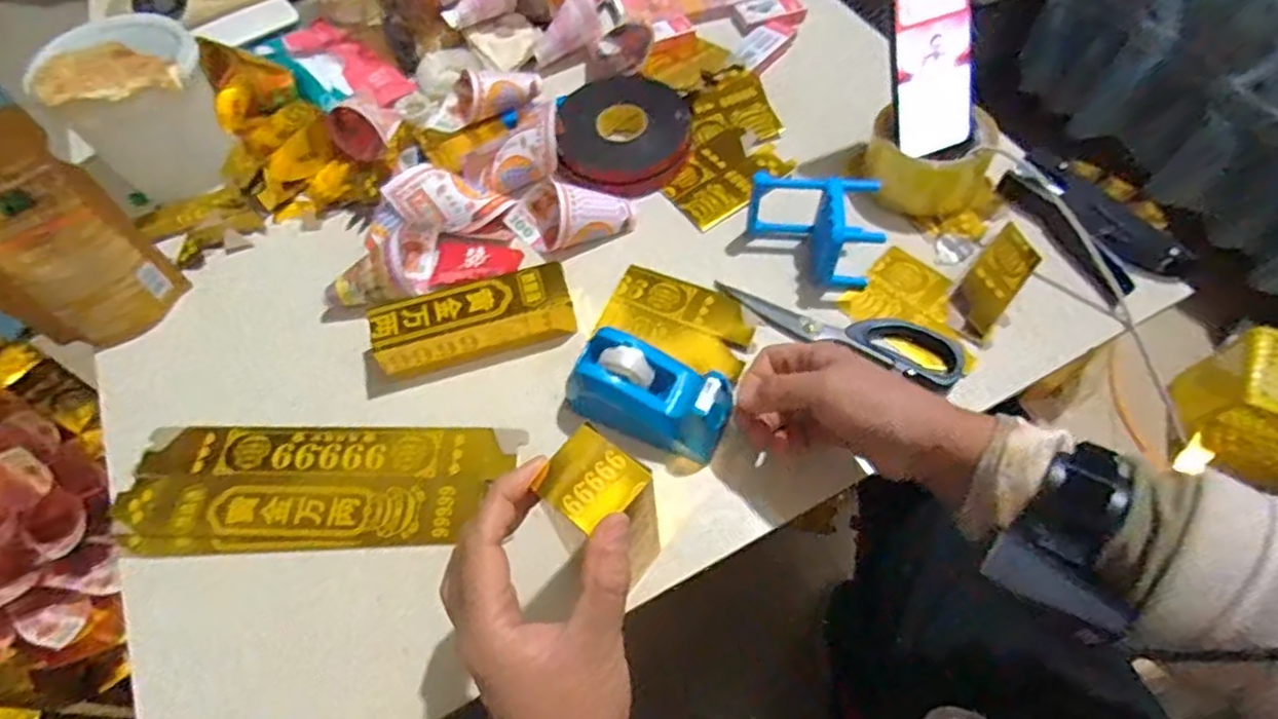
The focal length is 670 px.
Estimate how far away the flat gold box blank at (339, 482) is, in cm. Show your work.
Opposite edges: (121, 493), (484, 490)
Real size ≈ 25.7 cm
Size in pixels = √((484 − 121)² + (493 − 490)²) = 363 px
Depth = focal length × real size / size in pixels = 670 × 25.7 / 363 = 47.4 cm
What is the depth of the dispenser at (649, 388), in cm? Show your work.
Opposite edges: (575, 362), (726, 428)
Real size ≈ 11.5 cm
Size in pixels = √((726 − 575)² + (428 − 362)²) = 165 px
Depth = focal length × real size / size in pixels = 670 × 11.5 / 165 = 46.7 cm
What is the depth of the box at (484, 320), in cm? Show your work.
Opposite edges: (370, 348), (571, 296)
Real size ≈ 16.0 cm
Size in pixels = √((571 − 370)² + (348 − 296)²) = 208 px
Depth = focal length × real size / size in pixels = 670 × 16.0 / 208 = 51.5 cm
